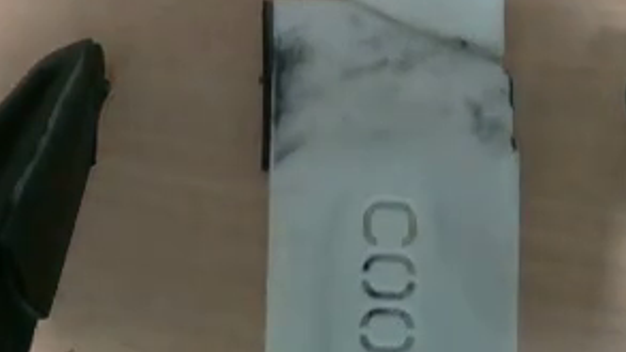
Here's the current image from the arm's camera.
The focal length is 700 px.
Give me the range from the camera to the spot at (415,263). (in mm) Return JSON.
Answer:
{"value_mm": 131}
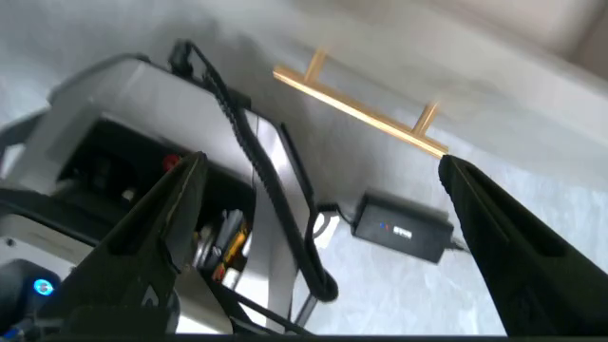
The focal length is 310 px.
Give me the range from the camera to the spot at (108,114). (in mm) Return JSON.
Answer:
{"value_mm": 491}
